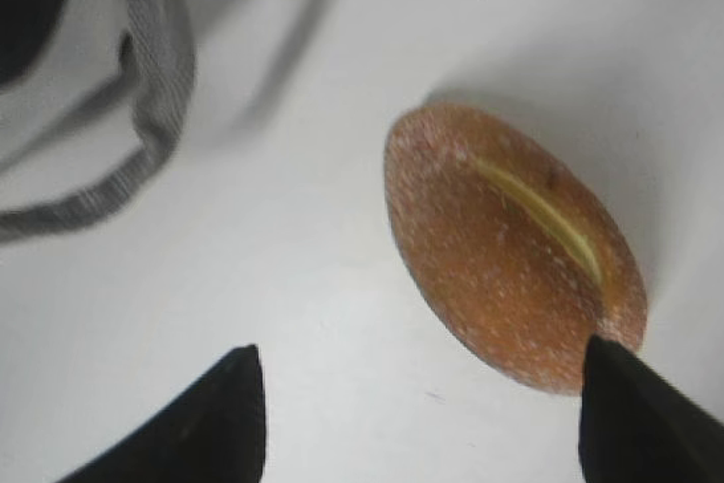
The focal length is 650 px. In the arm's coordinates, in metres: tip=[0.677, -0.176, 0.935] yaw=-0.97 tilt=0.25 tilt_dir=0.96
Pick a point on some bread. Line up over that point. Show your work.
Bread: pixel (516, 244)
Spot straight below the gripper: (440, 284)
Error right in the image ≈ 0.023 m
Error up in the image ≈ 0.014 m
Image right, in the arm's axes = (cos(yaw), sin(yaw)) = (cos(-0.97), sin(-0.97)) = (0.565, -0.825)
Image up, in the arm's axes = (-sin(yaw), cos(yaw)) = (0.825, 0.565)
Move = error right * image right + error up * image up = 0.023 * (0.565, -0.825) + 0.014 * (0.825, 0.565) = (0.025, -0.011) m
New position = tip + move = (0.677, -0.176) + (0.025, -0.011) = (0.702, -0.187) m
Distance to move = sqrt(0.025^2 + (-0.011)^2) = 0.027 m
Already lined up (within 0.02 m)? 0.027 >= 0.02, so no
